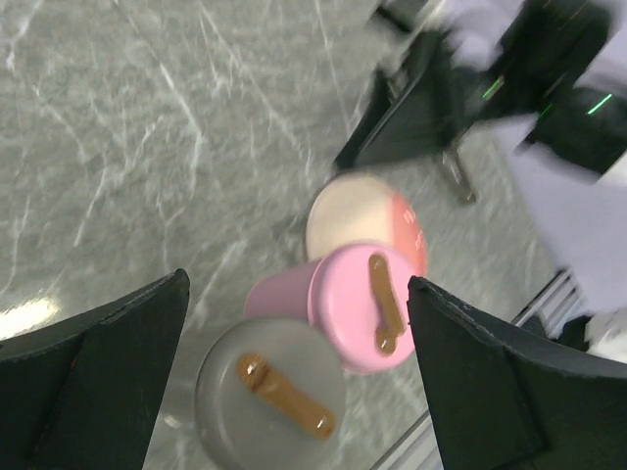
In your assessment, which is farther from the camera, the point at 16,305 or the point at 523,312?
the point at 523,312

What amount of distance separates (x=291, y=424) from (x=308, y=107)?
42.8cm

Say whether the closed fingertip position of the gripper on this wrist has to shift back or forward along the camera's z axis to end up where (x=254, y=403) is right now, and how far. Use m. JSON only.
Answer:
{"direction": "forward", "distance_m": 0.083}

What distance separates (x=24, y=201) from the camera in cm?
33.7

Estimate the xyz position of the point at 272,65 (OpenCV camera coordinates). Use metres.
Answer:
(-0.054, -0.239, 0.528)

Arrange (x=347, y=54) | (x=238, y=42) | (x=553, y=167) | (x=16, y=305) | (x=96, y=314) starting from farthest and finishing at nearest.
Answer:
(x=553, y=167) > (x=347, y=54) > (x=238, y=42) > (x=16, y=305) > (x=96, y=314)

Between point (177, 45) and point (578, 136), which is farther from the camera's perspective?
point (177, 45)

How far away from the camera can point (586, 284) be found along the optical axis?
82.2 centimetres

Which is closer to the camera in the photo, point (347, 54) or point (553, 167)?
point (347, 54)

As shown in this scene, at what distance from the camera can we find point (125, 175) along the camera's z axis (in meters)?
0.388

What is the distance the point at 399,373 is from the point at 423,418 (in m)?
0.073

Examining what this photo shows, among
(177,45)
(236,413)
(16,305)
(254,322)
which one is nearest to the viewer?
(236,413)

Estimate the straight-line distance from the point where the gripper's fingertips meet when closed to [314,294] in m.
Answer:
0.153

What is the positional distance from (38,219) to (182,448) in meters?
0.247

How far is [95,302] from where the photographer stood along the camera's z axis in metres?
0.347

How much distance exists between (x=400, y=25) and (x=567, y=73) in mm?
145

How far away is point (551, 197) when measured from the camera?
0.812 meters

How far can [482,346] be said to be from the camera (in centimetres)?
8.4

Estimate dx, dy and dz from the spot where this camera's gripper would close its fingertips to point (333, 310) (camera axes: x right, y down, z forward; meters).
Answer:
(0.022, 0.038, 0.141)

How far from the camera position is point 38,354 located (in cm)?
7.1

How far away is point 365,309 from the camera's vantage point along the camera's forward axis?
1.000 ft

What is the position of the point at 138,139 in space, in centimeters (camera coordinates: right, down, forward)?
(-18.4, -10.4, 40.4)

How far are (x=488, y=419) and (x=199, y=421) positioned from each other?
0.184 metres

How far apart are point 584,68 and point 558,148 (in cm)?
6.5

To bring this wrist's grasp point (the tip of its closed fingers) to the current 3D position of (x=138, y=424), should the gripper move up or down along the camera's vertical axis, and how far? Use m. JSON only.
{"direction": "down", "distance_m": 0.036}

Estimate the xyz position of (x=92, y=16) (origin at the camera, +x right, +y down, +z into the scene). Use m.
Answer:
(-0.237, -0.239, 0.409)

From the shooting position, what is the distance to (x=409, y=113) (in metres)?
0.304
